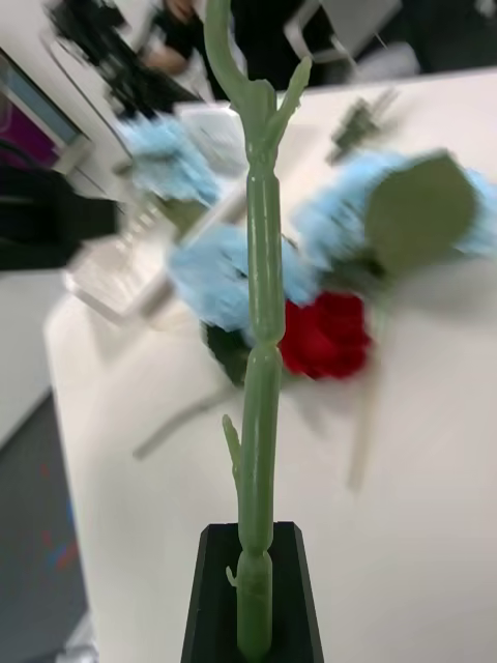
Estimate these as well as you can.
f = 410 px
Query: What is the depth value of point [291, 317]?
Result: Estimated at 33.6cm.
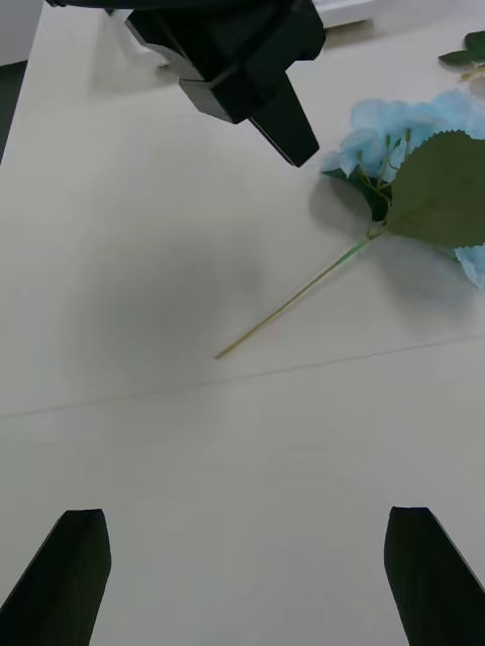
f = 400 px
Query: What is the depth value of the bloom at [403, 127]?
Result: Estimated at 31.2cm.
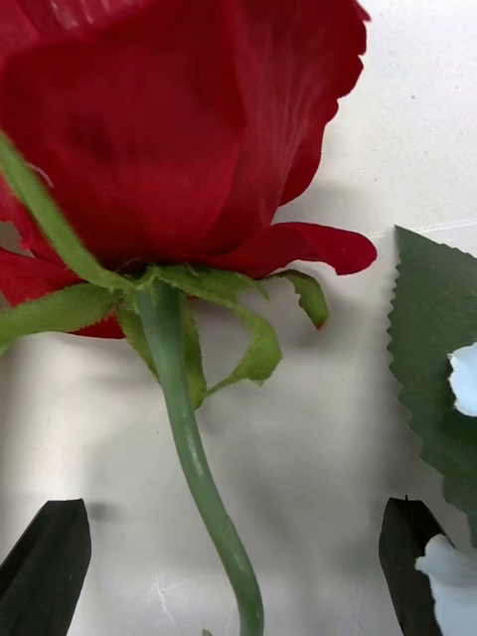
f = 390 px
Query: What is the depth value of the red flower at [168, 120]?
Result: Estimated at 5.4cm.
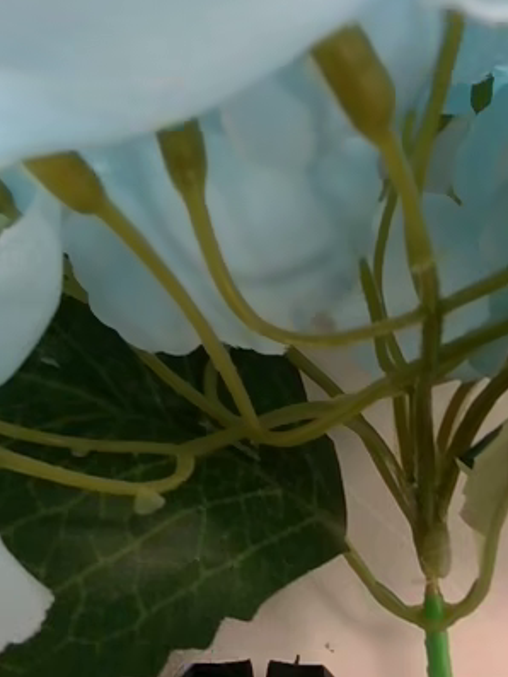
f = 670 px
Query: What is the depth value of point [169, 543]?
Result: Estimated at 7.6cm.
